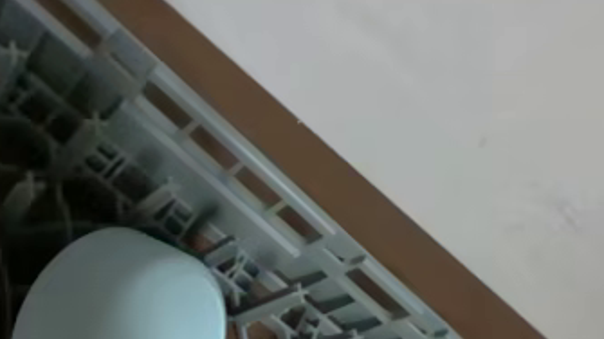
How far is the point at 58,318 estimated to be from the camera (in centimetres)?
29.6

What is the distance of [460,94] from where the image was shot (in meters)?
0.497

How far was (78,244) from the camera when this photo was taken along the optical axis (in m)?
0.317

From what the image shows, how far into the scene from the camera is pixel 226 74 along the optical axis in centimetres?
54.9

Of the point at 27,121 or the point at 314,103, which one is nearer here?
the point at 27,121

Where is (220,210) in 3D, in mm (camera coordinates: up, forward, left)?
(-30, 440, 58)

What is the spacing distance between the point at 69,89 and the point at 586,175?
1.396 feet

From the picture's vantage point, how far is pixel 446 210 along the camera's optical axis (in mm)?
599

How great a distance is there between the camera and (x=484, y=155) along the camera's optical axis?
21.00 inches

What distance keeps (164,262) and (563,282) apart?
467 mm

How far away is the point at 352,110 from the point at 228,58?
0.123 metres

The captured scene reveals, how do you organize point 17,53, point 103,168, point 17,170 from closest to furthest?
1. point 17,53
2. point 17,170
3. point 103,168

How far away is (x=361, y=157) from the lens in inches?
23.25

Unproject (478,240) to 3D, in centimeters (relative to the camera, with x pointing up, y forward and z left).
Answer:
(-7.7, 61.2, -19.1)

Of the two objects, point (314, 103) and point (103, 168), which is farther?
point (314, 103)

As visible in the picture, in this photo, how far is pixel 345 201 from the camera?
57.5 cm

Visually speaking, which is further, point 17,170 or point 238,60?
point 238,60

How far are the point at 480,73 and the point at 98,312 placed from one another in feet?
1.116

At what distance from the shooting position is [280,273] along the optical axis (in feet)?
1.527

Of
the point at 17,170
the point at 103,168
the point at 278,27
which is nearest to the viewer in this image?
the point at 17,170

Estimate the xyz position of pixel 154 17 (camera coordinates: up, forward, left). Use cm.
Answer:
(12.8, 52.7, 12.2)

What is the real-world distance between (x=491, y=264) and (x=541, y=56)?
268 mm

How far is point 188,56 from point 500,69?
0.266 m
